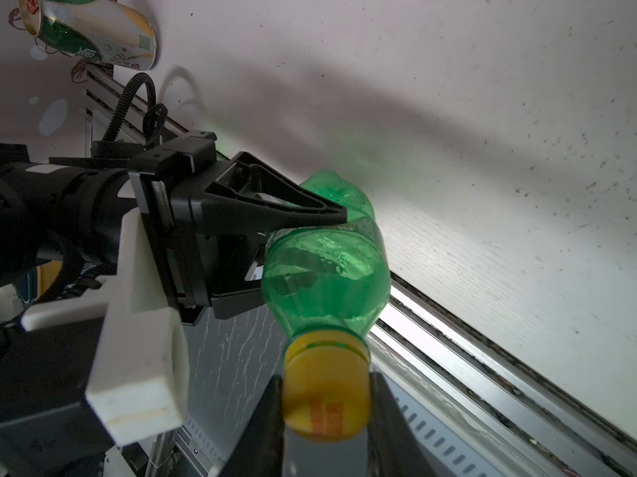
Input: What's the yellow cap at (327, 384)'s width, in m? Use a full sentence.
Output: The span of the yellow cap at (327, 384) from edge to edge is 0.027 m.
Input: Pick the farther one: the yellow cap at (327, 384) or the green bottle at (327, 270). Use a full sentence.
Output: Of the pair the yellow cap at (327, 384) and the green bottle at (327, 270), the one farther out is the green bottle.
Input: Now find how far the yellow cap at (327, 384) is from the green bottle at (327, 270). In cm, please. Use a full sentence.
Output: The estimated distance from the yellow cap at (327, 384) to the green bottle at (327, 270) is 4.8 cm.
